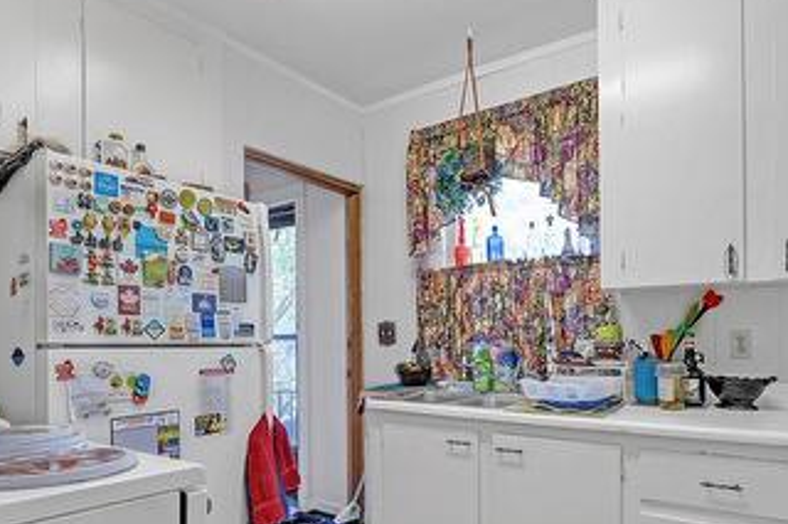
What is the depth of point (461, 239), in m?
2.934
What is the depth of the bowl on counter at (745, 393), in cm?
198.5
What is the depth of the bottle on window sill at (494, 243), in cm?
280.8
